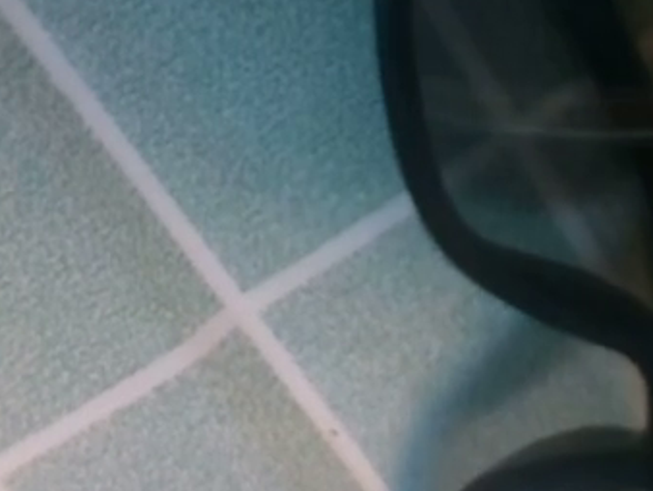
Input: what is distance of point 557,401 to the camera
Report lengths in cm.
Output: The z-distance from the camera to point 557,401 is 16.1 cm.
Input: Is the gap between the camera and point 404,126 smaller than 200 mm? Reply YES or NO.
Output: YES
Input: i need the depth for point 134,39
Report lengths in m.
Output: From the lens, point 134,39 is about 0.141 m away.
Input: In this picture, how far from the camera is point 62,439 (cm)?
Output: From the lens, point 62,439 is about 15.6 cm away.
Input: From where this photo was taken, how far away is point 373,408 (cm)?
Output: In camera coordinates, point 373,408 has a depth of 15.9 cm.
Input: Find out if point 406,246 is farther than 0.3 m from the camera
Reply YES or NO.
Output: NO
